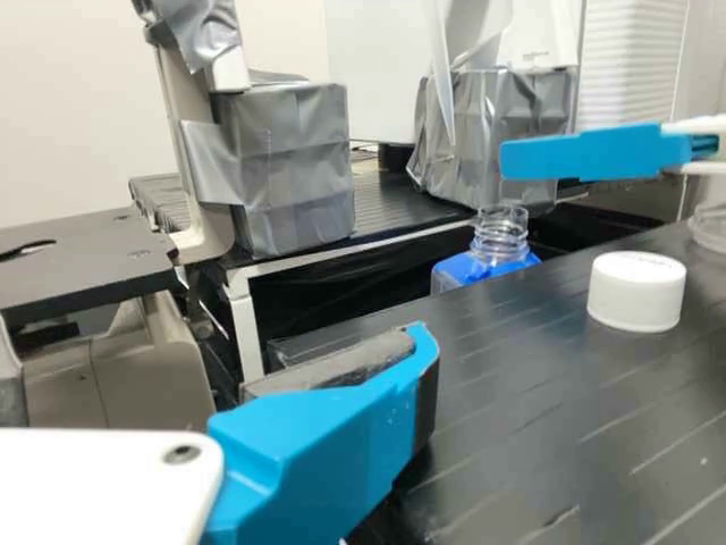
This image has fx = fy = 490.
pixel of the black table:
(567, 432)
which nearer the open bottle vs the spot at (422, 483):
the spot at (422, 483)
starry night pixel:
starry night not visible
